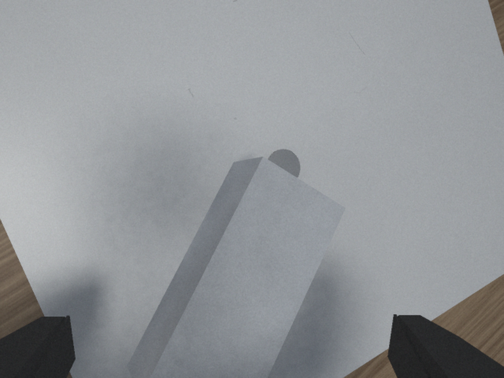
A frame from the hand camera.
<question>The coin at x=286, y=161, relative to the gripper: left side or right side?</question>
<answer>I'm going with right.</answer>
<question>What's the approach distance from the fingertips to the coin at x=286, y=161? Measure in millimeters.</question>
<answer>Around 106 millimeters forward.</answer>
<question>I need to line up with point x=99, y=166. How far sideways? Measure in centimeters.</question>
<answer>Around 5.8 centimeters to the left.</answer>
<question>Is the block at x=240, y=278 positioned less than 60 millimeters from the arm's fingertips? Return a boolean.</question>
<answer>true</answer>
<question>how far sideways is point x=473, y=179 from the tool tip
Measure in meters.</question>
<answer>Estimate: 0.145 meters to the right.</answer>
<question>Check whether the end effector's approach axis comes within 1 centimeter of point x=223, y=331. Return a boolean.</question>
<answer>false</answer>
